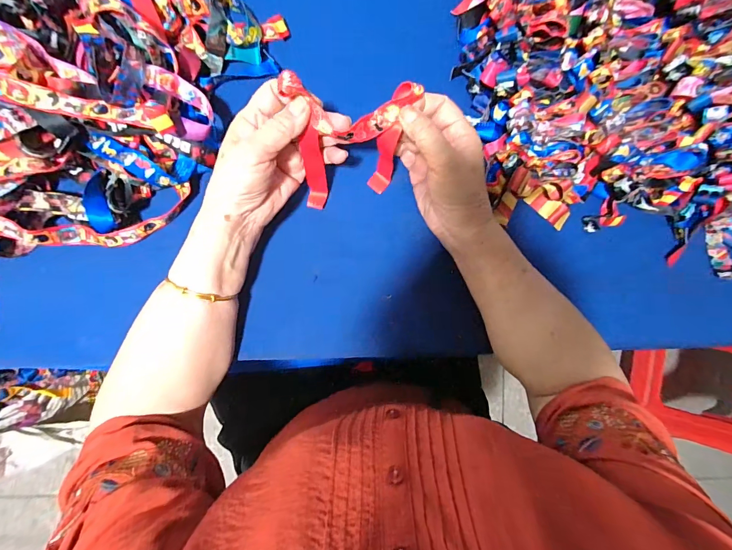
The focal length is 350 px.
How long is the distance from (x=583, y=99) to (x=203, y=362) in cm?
49.6

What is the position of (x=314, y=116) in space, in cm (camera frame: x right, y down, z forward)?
(-4.4, -13.7, 29.9)

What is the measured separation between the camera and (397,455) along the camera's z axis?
0.935 feet

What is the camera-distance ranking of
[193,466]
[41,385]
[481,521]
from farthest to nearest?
[41,385] > [193,466] > [481,521]

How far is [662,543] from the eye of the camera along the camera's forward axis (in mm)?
197

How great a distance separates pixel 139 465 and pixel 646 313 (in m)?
0.601

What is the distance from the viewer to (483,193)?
32.0cm

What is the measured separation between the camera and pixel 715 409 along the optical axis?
4.017 ft

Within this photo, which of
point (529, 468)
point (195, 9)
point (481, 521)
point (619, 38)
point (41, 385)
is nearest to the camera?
point (481, 521)

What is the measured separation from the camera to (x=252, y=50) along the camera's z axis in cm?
38.6

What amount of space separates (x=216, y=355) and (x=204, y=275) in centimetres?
8.1

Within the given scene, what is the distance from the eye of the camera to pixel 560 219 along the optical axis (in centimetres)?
42.3

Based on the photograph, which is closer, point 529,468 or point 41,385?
point 529,468

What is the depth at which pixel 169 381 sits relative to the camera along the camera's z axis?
0.323m

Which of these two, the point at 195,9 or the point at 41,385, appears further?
the point at 41,385

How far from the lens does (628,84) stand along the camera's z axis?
0.401 meters

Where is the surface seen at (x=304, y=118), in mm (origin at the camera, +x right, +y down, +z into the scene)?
(-53, -133, 297)

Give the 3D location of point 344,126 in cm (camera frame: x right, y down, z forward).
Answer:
(-1.8, -12.5, 29.2)

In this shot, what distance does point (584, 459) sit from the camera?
0.288 metres

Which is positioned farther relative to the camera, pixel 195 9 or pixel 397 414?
pixel 195 9

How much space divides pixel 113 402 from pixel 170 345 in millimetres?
68

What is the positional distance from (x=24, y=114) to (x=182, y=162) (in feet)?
0.419

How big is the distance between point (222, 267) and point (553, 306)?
32.5 cm
